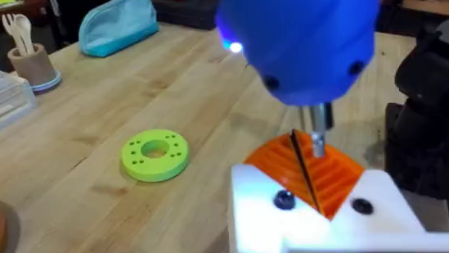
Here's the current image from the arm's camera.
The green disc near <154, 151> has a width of 8.7 centimeters.
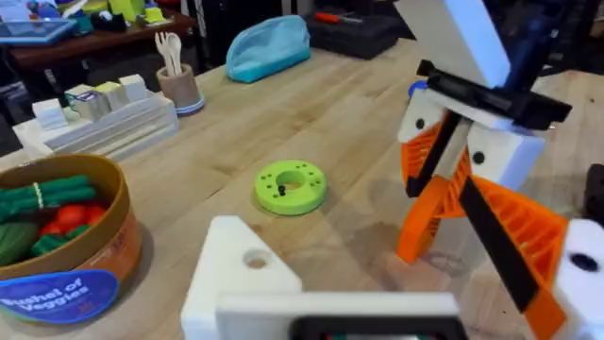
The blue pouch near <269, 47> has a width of 9.9 centimeters.
